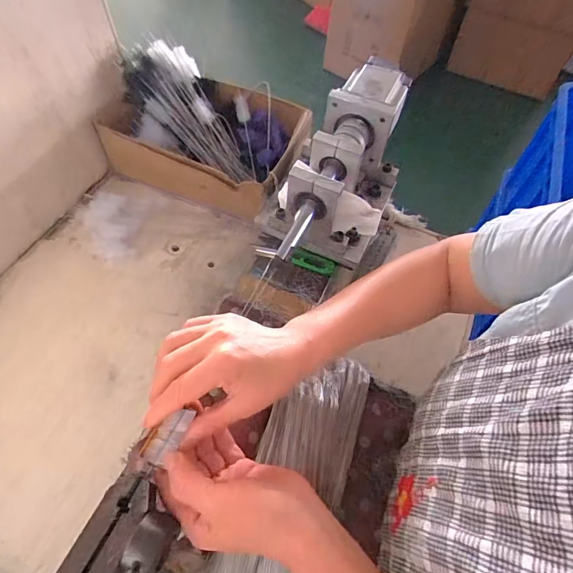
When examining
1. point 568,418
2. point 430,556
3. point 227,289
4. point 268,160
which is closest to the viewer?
point 568,418

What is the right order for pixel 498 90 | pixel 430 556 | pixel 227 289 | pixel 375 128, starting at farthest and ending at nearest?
1. pixel 498 90
2. pixel 227 289
3. pixel 375 128
4. pixel 430 556

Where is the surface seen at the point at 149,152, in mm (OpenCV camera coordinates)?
(-198, -194, 579)

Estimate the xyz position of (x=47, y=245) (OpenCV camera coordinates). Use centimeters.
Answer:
(-35.1, -6.0, 58.7)

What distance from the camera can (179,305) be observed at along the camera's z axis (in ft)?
1.806

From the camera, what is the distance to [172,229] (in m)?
0.610

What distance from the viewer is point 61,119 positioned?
54.8cm

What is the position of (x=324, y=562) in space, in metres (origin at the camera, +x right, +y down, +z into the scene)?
(0.025, 0.180, 0.261)

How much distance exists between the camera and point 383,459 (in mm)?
445

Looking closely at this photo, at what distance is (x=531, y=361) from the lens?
25.7 centimetres

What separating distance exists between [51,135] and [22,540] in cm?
48.5

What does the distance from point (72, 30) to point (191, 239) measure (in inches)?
12.01

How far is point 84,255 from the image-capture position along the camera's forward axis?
579mm

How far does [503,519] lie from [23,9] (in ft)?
2.138

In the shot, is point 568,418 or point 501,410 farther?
point 501,410

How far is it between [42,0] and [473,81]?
7.099ft

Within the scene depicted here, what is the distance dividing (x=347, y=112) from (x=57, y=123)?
391 millimetres

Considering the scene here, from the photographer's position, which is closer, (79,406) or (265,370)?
(265,370)

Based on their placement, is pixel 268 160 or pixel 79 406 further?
pixel 268 160

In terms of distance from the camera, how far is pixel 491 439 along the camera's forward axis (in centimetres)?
24.7

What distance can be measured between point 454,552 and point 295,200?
1.163 ft

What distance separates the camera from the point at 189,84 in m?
0.638

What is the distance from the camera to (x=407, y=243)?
2.059 ft
